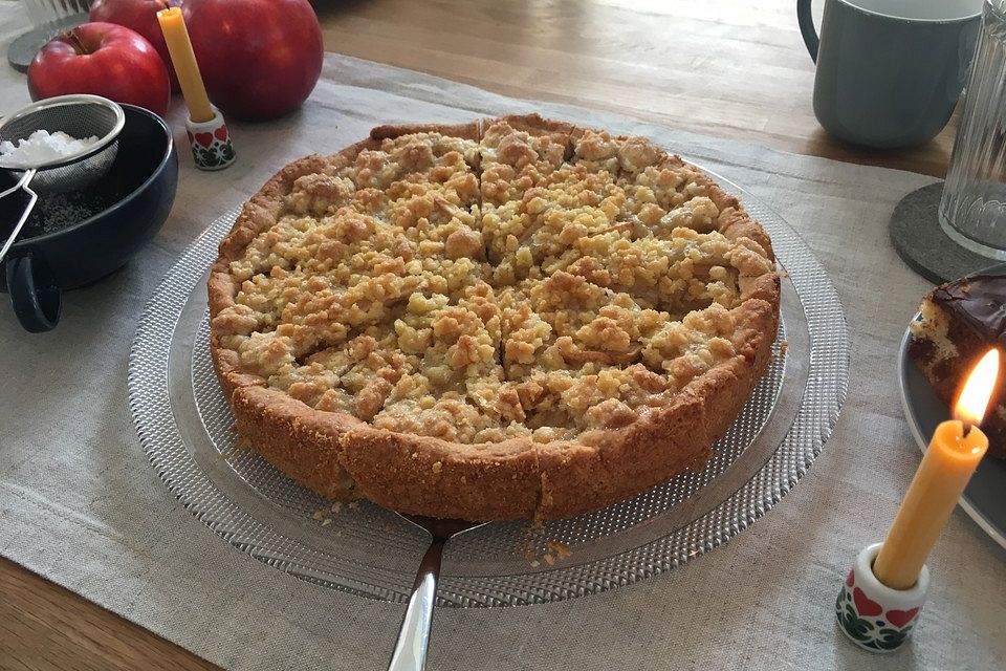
Q1. Are the camera and the candle holder with tulip design near (917, 525) separated by more than 0.86 metres?
A1. No.

Q2. The apple crumble cake near (489, 317) is how far from the glass cake platter near (490, 548)? Measure in m. Tell me briefly.
A2. Just about 0.109 metres.

Q3. The small ceramic candle holder near (878, 606): more than 0.2 metres from the lens or not?
A3. Yes.

Q4. Tell me which of point (337, 200) and the glass cake platter near (490, 548) is more distant from the lens. Answer in a sentence.
A4. Point (337, 200) is deeper.

